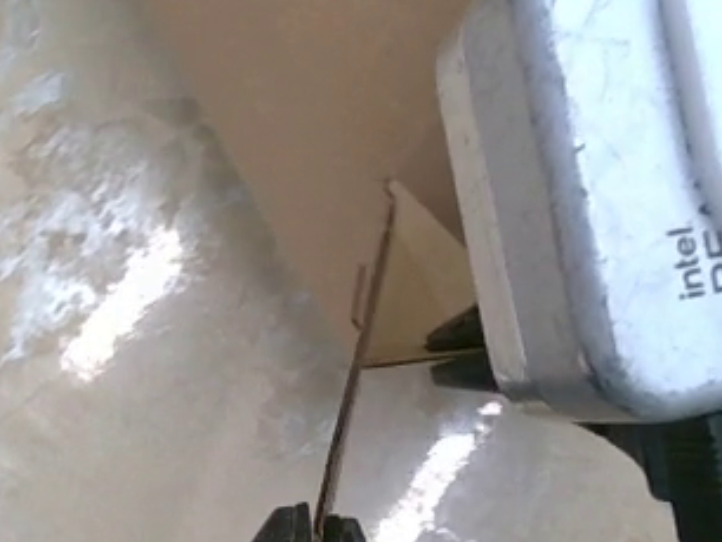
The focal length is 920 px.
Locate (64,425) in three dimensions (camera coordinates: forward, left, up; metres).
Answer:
(0.278, 0.090, -0.047)

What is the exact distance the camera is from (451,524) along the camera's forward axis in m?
0.30

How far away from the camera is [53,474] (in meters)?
0.27

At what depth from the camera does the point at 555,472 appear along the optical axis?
0.31 m

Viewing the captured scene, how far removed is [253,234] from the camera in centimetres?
29.9

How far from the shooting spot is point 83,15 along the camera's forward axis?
299 millimetres

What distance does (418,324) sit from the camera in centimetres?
23.6

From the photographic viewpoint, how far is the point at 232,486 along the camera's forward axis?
0.934ft

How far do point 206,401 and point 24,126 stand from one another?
0.10 m

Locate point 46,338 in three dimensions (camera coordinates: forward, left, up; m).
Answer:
(0.281, 0.096, -0.021)

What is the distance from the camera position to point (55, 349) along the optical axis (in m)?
0.28

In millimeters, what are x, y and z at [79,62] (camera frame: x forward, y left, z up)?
(297, 88, 65)

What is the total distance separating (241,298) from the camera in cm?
29.5

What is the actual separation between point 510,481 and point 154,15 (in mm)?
191

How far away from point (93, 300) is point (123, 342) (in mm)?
16
